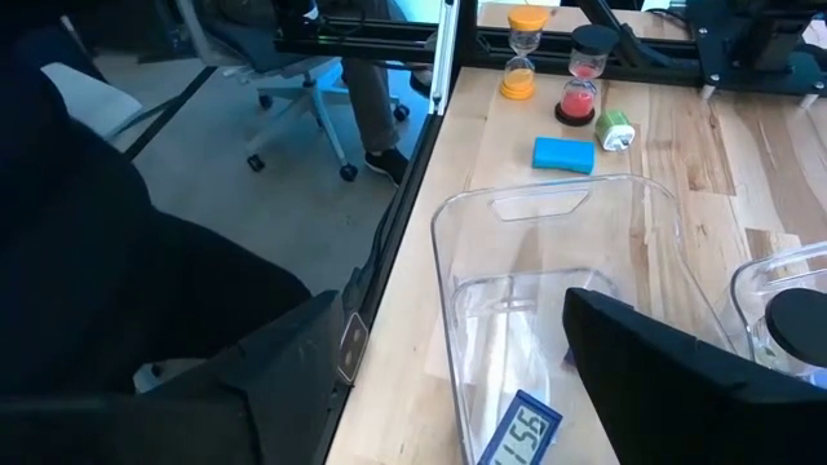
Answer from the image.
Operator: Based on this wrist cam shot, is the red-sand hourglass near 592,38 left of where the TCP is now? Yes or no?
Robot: No.
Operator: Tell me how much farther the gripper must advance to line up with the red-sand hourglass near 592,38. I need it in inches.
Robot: Estimated 14.7 in.
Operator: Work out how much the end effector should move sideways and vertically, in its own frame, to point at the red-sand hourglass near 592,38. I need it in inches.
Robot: Shift 6.5 in right and 3.7 in up.
